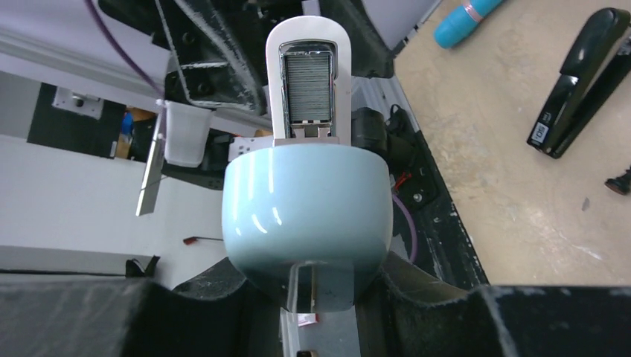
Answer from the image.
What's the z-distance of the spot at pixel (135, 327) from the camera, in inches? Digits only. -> 1.2
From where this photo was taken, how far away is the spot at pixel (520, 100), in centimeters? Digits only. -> 42.6
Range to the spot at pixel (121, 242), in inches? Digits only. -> 96.2
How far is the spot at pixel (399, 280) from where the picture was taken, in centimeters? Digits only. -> 7.7
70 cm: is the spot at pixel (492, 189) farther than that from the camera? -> no
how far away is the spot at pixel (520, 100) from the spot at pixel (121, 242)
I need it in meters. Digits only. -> 2.756
